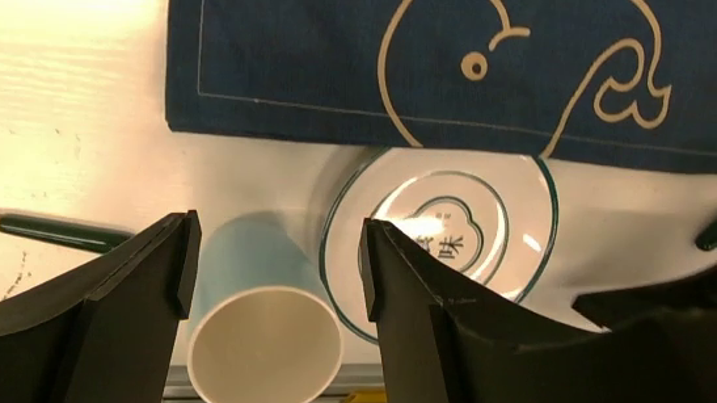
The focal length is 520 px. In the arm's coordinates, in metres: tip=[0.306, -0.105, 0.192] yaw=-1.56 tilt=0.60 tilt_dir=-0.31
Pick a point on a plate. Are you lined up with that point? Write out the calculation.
Plate: pixel (479, 210)
Spot straight below the gripper: (227, 108)
Gap right in the image ≈ 0.180 m
Gap up in the image ≈ -0.082 m
Image right, in the arm's axes = (cos(yaw), sin(yaw)) = (cos(-1.56), sin(-1.56)) = (0.011, -1.000)
Image up, in the arm's axes = (-sin(yaw), cos(yaw)) = (1.000, 0.011)
Move = gap right * image right + gap up * image up = 0.180 * (0.011, -1.000) + (-0.082) * (1.000, 0.011) = (-0.080, -0.181) m
Goal = tip + move = (0.306, -0.105) + (-0.080, -0.181) = (0.226, -0.286) m
Distance to move = sqrt((-0.080)^2 + (-0.181)^2) = 0.198 m
Lined up (within 0.02 m)? 0.198 >= 0.02, so no
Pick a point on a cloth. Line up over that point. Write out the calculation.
Cloth: pixel (483, 0)
Spot straight below the gripper: (227, 108)
Gap right in the image ≈ 0.163 m
Gap up in the image ≈ 0.064 m
Image right, in the arm's axes = (cos(yaw), sin(yaw)) = (cos(-1.56), sin(-1.56)) = (0.011, -1.000)
Image up, in the arm's axes = (-sin(yaw), cos(yaw)) = (1.000, 0.011)
Move = gap right * image right + gap up * image up = 0.163 * (0.011, -1.000) + 0.064 * (1.000, 0.011) = (0.066, -0.162) m
Goal = tip + move = (0.306, -0.105) + (0.066, -0.162) = (0.372, -0.267) m
Distance to move = sqrt(0.066^2 + (-0.162)^2) = 0.175 m
Lined up already (within 0.02 m)? 0.175 >= 0.02, so no
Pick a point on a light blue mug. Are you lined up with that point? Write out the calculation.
Light blue mug: pixel (266, 345)
Spot straight below the gripper: (227, 108)
Gap right in the image ≈ 0.012 m
Gap up in the image ≈ -0.121 m
Image right, in the arm's axes = (cos(yaw), sin(yaw)) = (cos(-1.56), sin(-1.56)) = (0.011, -1.000)
Image up, in the arm's axes = (-sin(yaw), cos(yaw)) = (1.000, 0.011)
Move = gap right * image right + gap up * image up = 0.012 * (0.011, -1.000) + (-0.121) * (1.000, 0.011) = (-0.121, -0.013) m
Goal = tip + move = (0.306, -0.105) + (-0.121, -0.013) = (0.185, -0.118) m
Distance to move = sqrt((-0.121)^2 + (-0.013)^2) = 0.122 m
Lined up (within 0.02 m)? 0.122 >= 0.02, so no
